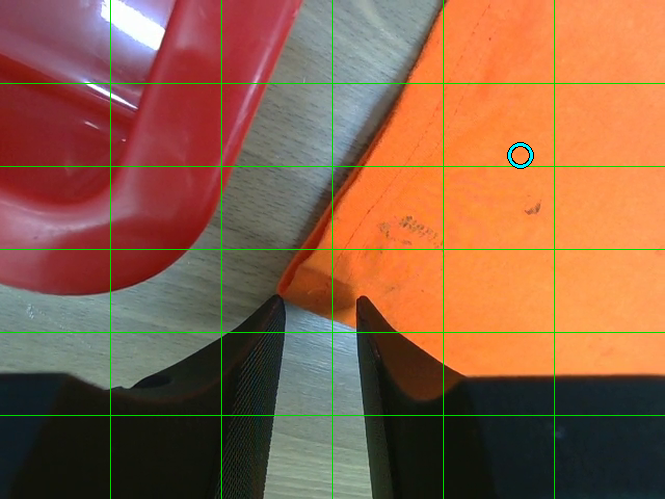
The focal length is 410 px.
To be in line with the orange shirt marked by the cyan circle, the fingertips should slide 7.6 centimeters right.
